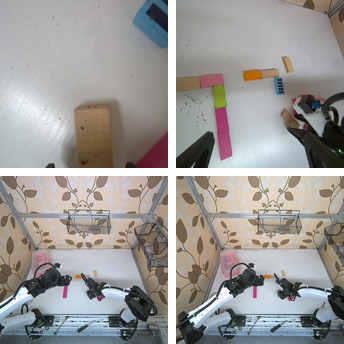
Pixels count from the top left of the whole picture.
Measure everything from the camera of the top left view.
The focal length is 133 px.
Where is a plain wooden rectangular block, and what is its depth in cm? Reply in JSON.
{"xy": [93, 144], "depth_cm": 9.2}
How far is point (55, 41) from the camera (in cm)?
9.9
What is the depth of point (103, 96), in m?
0.103
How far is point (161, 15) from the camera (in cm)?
8.2
